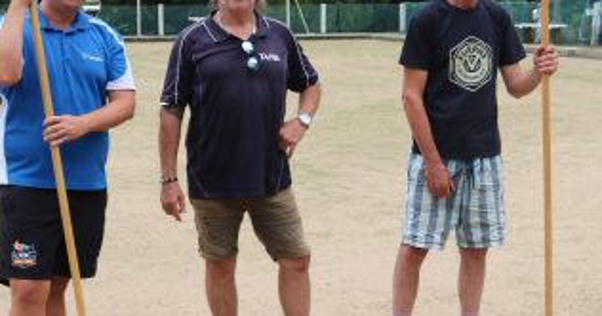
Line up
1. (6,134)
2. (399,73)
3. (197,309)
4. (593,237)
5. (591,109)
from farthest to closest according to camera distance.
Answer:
(399,73) > (591,109) > (593,237) > (197,309) > (6,134)

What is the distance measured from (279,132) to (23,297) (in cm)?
116

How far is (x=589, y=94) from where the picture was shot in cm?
1726

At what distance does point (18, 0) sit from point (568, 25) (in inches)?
1253

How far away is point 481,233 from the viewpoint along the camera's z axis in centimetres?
478

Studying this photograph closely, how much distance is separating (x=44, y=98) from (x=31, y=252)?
0.55m

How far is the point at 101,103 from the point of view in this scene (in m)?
4.21

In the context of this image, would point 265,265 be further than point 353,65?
No

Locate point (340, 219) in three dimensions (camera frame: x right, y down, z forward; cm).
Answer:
(27, 42, 786)

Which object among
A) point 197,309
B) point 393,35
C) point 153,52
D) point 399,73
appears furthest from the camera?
point 393,35

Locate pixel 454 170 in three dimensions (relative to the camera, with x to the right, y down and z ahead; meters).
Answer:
(0.63, 0.05, 4.73)

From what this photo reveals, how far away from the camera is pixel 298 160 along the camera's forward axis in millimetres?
10560

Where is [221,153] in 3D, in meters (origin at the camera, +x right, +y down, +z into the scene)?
(-0.30, -0.02, 4.45)

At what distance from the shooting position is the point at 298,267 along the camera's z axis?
4.63 m

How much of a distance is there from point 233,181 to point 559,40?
3121cm

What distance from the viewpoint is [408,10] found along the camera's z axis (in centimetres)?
4699

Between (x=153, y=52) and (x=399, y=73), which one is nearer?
(x=399, y=73)

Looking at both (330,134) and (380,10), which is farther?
(380,10)

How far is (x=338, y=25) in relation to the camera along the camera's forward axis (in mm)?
48118

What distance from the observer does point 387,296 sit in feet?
19.6

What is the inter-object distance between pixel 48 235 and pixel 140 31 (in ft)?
145

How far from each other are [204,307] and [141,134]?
22.9ft

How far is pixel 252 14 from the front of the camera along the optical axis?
14.9 feet
